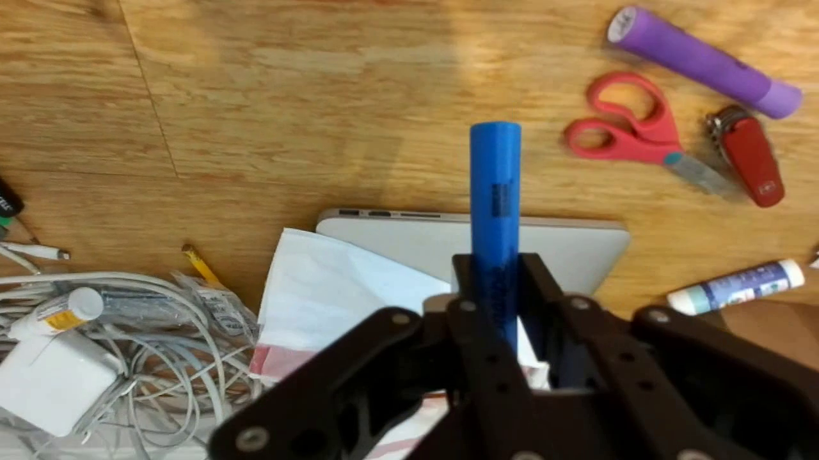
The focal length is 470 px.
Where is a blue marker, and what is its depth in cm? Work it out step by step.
Location: (495, 179)
Opposite edges: (471, 237), (519, 237)
Apparent size = 519 - 471 = 48 px
Physical size: about 1.6 cm
Depth = focal length * physical size / apparent size = 470 * 1.6 / 48 = 15.7 cm
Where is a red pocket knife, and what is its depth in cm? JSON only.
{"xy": [755, 159], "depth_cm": 27.3}
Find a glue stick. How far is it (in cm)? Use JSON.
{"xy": [739, 287], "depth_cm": 37.7}
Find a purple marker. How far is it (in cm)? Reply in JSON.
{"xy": [703, 61], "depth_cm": 22.4}
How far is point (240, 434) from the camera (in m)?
0.083
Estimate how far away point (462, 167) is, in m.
0.287
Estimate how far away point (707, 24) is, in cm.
22.7
